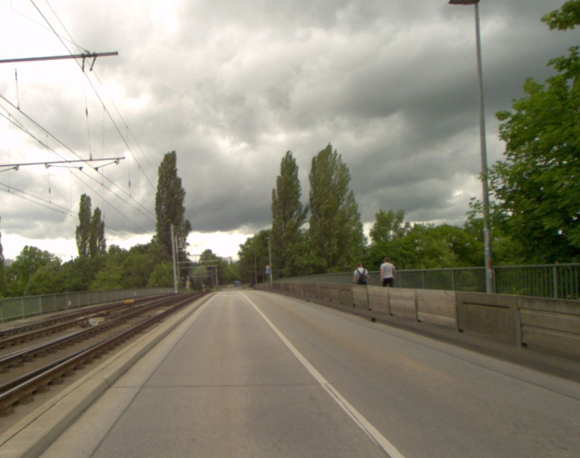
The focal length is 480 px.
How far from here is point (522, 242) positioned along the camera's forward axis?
13.6 m

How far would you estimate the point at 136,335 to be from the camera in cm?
1322

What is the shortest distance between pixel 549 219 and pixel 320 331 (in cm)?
558

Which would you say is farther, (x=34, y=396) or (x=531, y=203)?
(x=531, y=203)

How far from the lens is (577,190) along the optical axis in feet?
35.7

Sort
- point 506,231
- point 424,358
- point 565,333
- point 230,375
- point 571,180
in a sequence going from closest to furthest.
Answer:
1. point 565,333
2. point 230,375
3. point 424,358
4. point 571,180
5. point 506,231

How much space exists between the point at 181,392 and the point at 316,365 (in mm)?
2574

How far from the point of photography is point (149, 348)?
32.7ft

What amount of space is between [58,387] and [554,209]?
11196 millimetres

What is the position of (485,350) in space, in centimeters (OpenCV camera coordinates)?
(319, 211, 858)

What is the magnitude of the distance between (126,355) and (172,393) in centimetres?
282

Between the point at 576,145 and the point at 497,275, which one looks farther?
the point at 497,275

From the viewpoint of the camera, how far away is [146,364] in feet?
28.7

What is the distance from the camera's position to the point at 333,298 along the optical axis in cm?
2291

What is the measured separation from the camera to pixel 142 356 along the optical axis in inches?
359

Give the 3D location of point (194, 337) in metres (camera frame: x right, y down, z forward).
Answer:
(-2.70, 3.01, 12.74)

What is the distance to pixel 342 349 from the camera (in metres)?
9.75

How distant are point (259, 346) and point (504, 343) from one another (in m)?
4.58

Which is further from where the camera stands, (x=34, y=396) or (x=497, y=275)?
(x=497, y=275)

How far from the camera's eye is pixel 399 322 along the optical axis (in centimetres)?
1277

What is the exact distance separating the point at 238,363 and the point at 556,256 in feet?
33.2

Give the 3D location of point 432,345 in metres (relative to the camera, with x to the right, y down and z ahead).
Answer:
(2.74, 2.39, 9.97)

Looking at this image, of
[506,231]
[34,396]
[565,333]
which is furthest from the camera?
[506,231]
